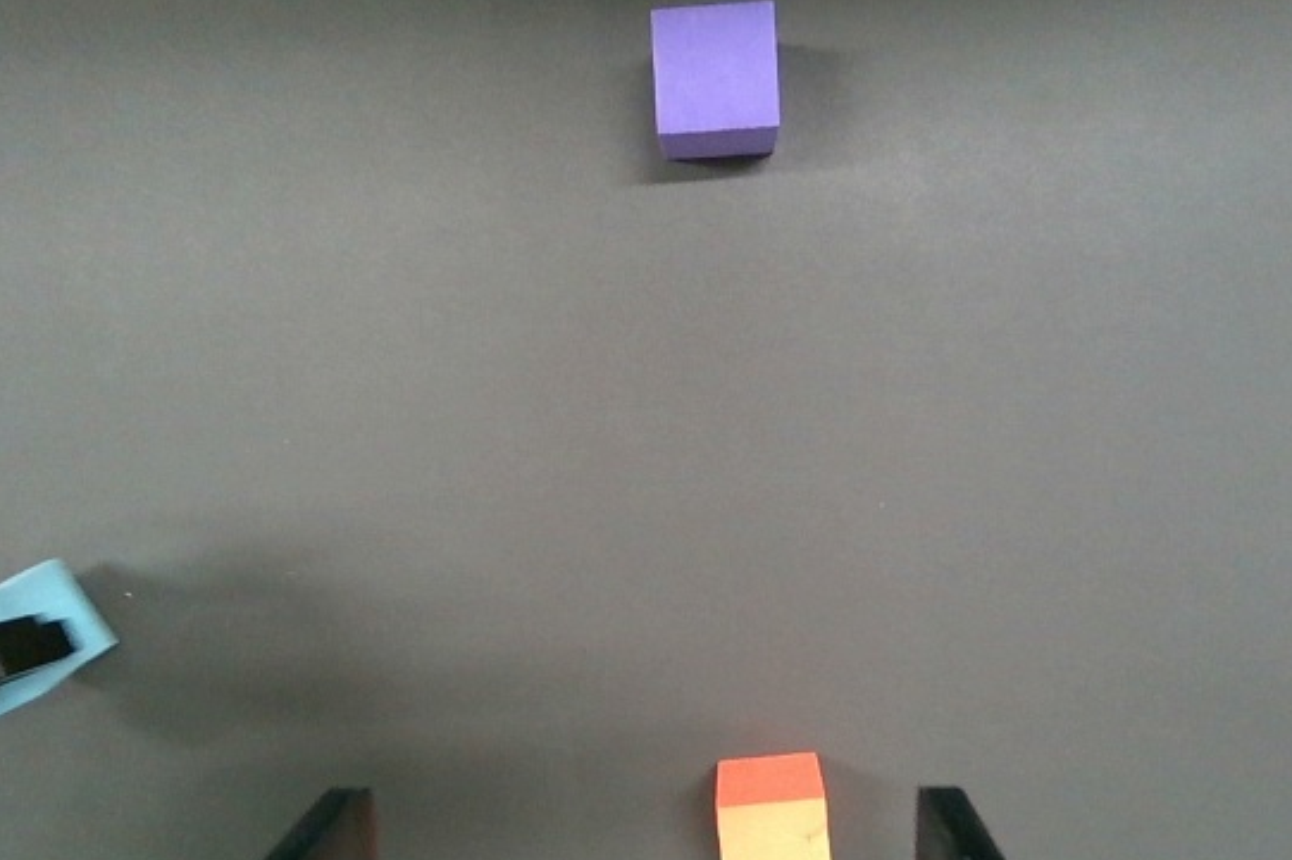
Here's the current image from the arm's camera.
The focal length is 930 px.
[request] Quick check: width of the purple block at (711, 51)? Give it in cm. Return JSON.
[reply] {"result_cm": 6}
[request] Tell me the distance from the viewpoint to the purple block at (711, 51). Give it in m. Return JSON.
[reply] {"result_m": 0.46}
